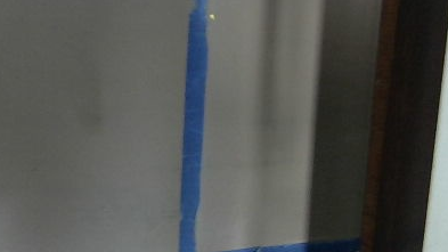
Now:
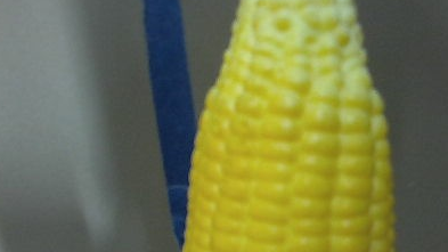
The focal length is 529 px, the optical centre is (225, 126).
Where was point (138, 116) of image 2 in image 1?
out of view
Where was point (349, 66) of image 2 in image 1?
out of view
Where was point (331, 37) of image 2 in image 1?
out of view
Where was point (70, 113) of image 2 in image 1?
out of view
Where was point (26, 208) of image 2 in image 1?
out of view
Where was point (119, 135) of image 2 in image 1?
out of view
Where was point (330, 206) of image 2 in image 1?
out of view
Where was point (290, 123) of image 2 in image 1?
out of view
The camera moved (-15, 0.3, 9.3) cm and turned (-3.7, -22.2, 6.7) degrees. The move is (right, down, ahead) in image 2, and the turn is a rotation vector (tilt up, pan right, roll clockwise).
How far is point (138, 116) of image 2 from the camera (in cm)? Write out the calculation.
In image 1: out of view, so can't triangulate
Estimated depth ≈ 14.1 cm
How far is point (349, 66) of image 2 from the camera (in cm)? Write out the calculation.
In image 1: out of view, so can't triangulate
Estimated depth ≈ 9.6 cm
